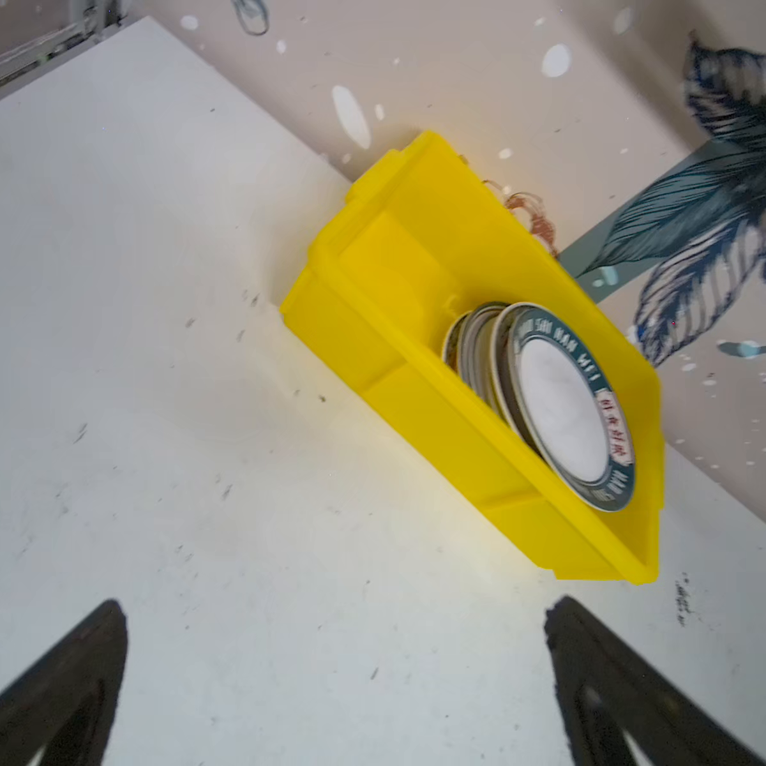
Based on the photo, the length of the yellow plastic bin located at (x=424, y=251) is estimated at 0.361 m.
